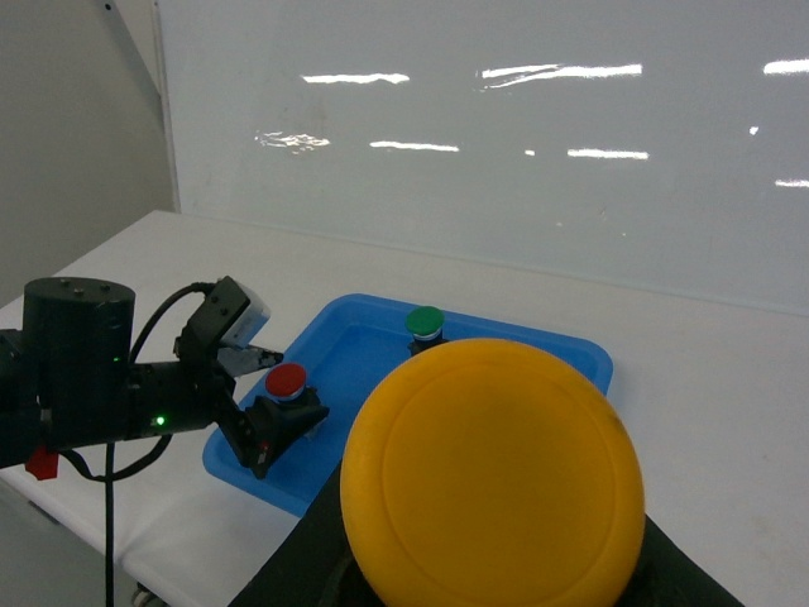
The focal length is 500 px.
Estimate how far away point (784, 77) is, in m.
0.466
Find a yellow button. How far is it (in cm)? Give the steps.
Pixel: (493, 474)
Endpoints: (340, 472), (641, 472)
Span in pixels = 641 − 340 = 301 px
Actual span ≈ 4.0 cm
Depth = focal length × actual span ÷ span in pixels = 500 × 4.0 ÷ 301 = 6.6 cm
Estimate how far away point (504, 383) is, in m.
0.068
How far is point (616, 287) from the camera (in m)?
0.587
